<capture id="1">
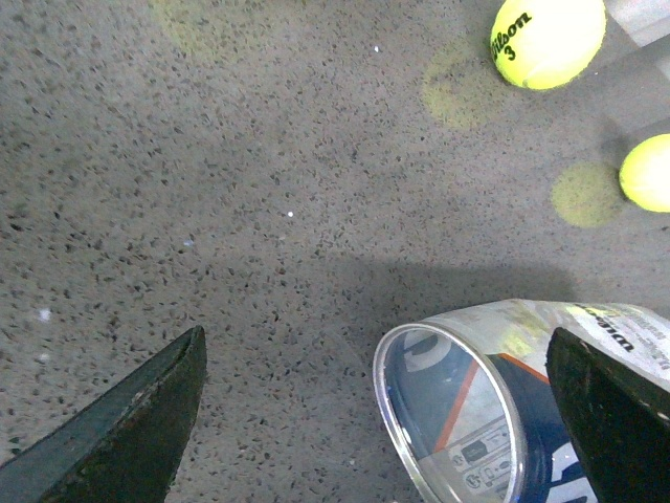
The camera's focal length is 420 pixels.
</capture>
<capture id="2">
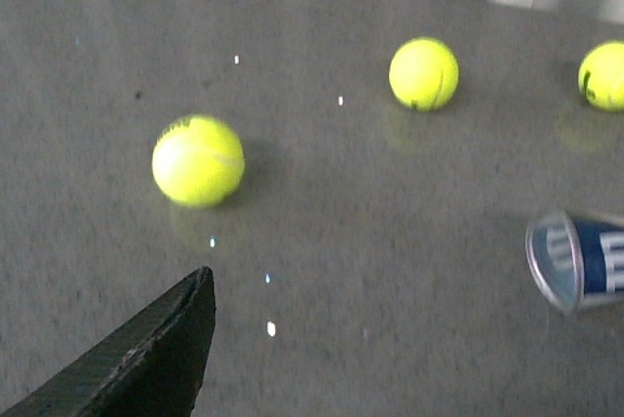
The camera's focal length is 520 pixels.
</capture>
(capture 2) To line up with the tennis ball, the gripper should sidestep left.
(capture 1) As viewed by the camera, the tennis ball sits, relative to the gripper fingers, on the right.
